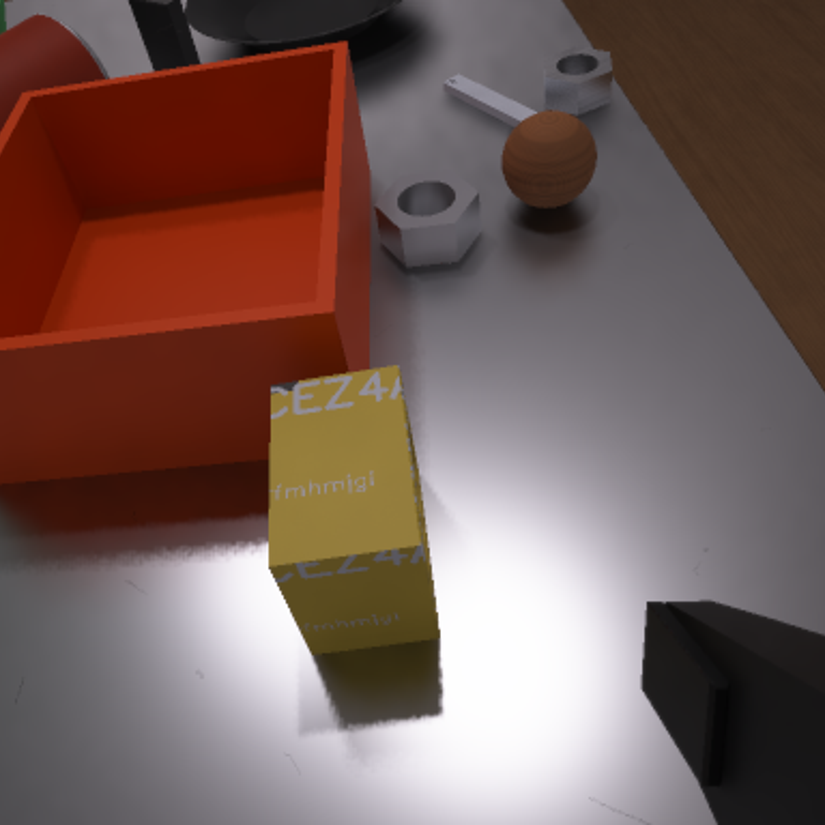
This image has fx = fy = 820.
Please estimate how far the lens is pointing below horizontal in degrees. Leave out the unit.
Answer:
49
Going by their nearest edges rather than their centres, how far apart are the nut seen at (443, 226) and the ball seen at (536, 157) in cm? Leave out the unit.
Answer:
1.6
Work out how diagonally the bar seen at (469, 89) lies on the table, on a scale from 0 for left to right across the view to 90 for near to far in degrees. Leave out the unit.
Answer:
53
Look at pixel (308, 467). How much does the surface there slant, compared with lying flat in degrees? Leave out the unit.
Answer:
0
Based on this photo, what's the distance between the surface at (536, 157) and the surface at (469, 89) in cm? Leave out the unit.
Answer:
11.7
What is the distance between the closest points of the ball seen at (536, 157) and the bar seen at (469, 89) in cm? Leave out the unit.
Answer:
3.8
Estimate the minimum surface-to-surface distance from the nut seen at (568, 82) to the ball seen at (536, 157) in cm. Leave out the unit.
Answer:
4.9
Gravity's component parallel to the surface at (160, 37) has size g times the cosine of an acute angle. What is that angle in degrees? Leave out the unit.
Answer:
0
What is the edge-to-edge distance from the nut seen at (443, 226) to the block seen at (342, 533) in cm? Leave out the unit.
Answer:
10.8
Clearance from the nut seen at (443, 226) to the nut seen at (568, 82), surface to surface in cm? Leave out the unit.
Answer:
8.9
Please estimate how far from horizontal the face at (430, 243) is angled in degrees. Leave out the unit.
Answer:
90
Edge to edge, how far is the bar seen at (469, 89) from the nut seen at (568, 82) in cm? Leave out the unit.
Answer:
1.0
